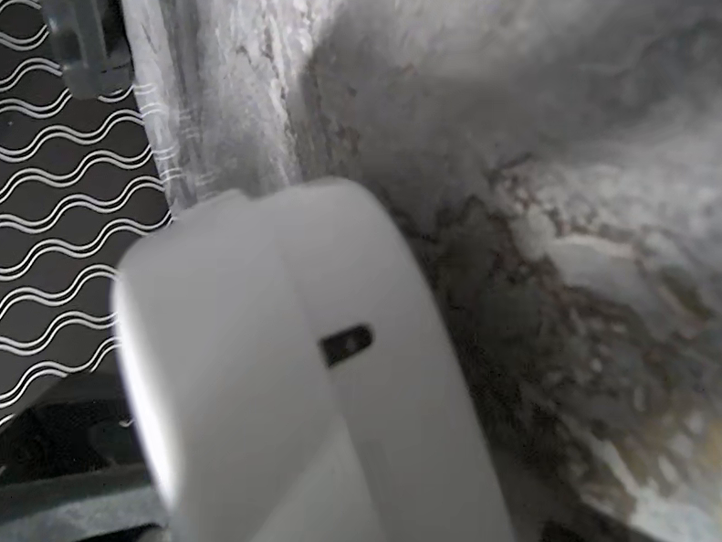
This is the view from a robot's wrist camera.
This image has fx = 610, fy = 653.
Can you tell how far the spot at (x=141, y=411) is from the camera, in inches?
3.1

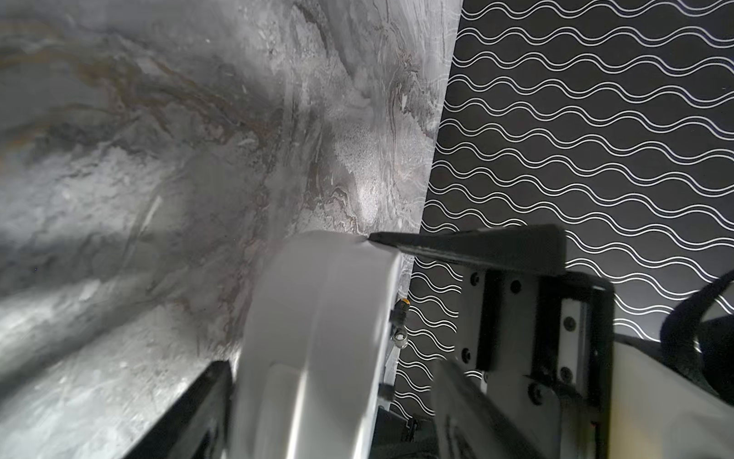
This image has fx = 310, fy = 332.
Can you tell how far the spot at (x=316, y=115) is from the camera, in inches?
6.6

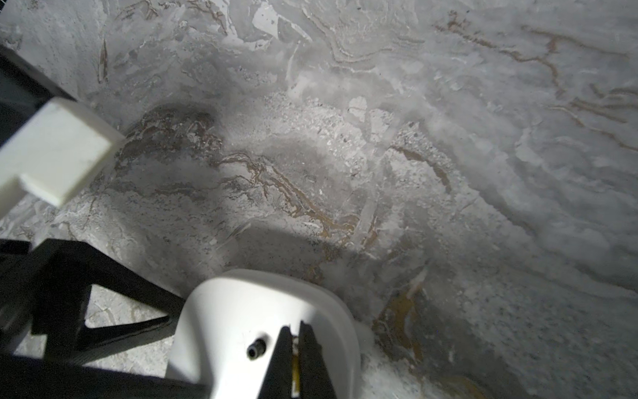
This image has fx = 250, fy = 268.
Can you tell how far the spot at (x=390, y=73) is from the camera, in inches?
6.4

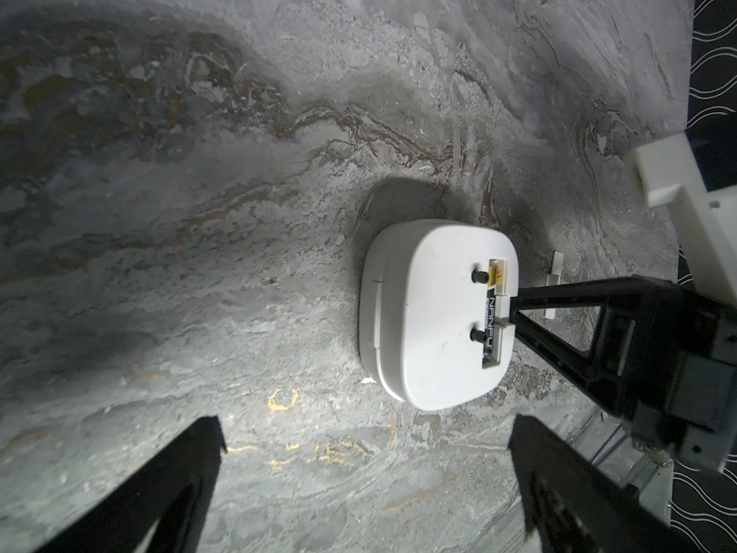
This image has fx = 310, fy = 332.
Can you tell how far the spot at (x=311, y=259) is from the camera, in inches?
6.0

